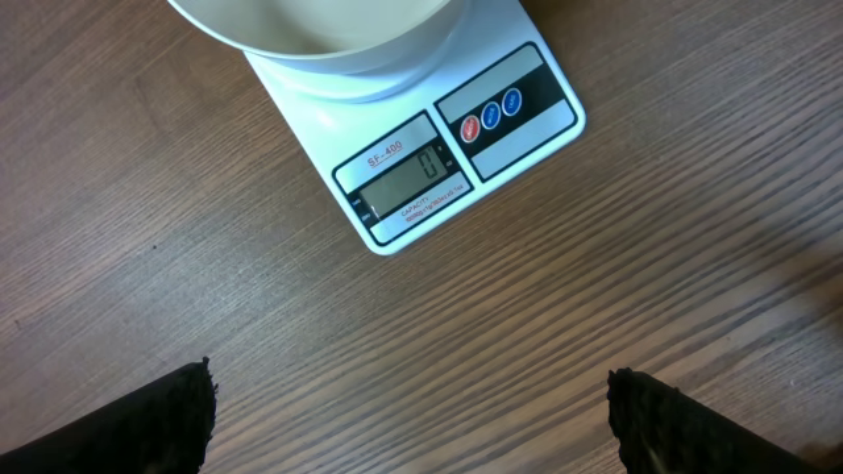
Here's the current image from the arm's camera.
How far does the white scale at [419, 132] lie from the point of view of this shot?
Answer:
252 mm.
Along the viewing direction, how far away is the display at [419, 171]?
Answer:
256 mm.
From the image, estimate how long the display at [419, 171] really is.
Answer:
50 mm.
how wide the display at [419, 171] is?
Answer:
19 mm.
